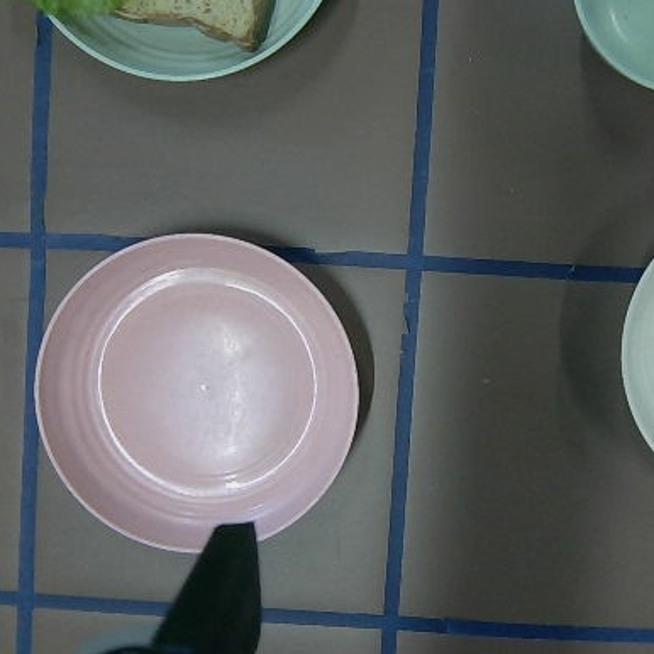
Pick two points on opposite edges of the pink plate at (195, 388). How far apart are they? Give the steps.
Physical size ≈ 20.0 cm
Edge pixels: (36, 393), (358, 393)
Size in pixels = 358 - 36 = 322 px
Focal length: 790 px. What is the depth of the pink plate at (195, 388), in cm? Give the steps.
Distance from the camera = focal length × physical size / size in pixels = 790 × 20.0 / 322 = 49.1 cm
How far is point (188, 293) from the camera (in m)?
0.504
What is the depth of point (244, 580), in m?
0.137
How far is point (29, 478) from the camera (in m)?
0.515
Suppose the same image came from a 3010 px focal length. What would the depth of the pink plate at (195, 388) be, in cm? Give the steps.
Distance from the camera = focal length × physical size / size in pixels = 3010 × 20.0 / 322 = 187.0 cm
